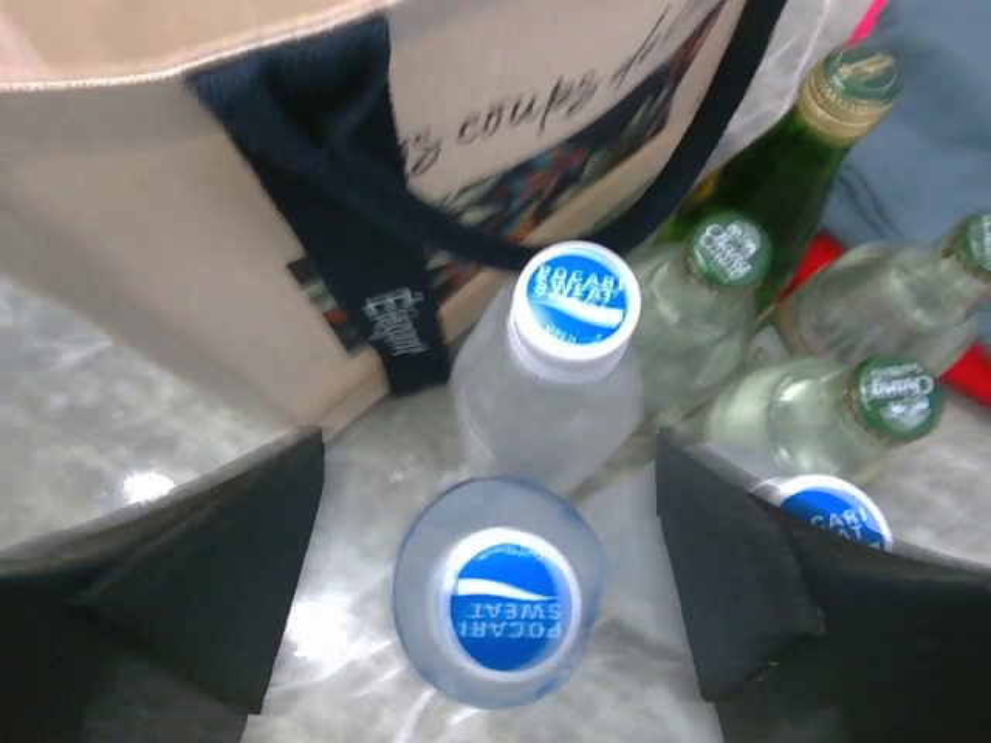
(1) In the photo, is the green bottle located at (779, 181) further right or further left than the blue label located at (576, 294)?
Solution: right
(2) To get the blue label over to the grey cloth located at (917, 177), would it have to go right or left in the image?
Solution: right
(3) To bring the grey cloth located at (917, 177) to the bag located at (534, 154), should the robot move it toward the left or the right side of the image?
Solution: left
